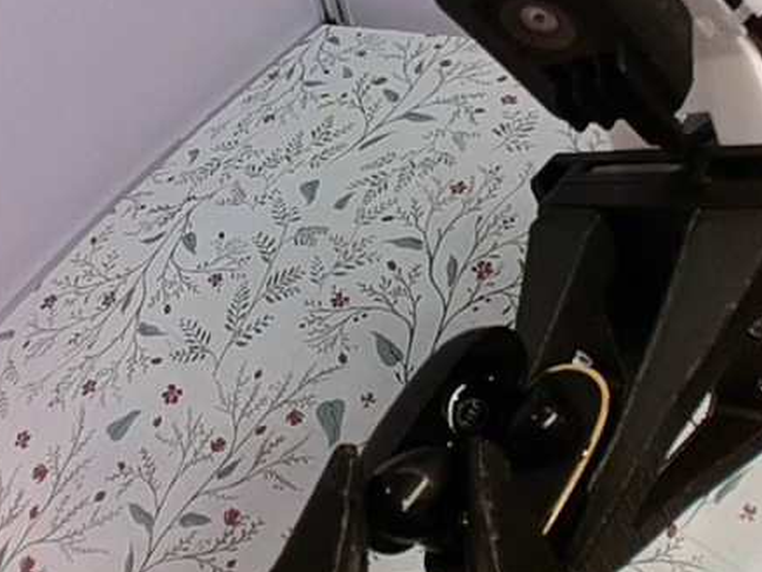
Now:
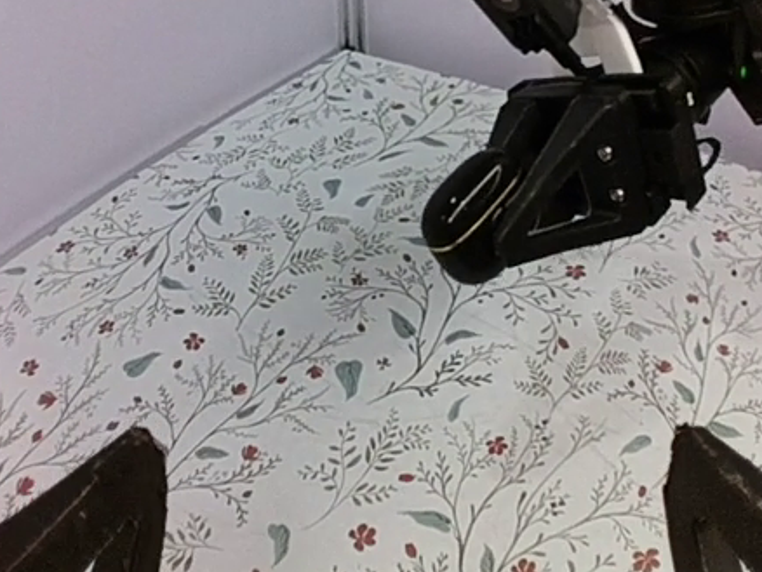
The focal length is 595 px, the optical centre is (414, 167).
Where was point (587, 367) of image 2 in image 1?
hidden
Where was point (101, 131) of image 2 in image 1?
[68, 171]
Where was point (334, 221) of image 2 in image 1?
[312, 232]
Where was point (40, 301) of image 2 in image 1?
[28, 366]
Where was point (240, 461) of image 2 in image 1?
[223, 527]
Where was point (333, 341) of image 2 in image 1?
[313, 378]
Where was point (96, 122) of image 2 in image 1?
[61, 164]
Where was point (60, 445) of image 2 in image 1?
[54, 521]
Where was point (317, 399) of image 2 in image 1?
[298, 449]
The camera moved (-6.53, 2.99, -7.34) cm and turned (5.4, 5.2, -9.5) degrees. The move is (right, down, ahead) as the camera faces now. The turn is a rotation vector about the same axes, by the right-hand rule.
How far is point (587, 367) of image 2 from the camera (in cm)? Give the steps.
In image 1: hidden, so can't triangulate
Depth by eye ≈ 40.3 cm
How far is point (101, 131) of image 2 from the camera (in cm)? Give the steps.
In image 1: (68, 171)
Lens distortion: too large to triangulate
Depth by eye ≈ 57.9 cm
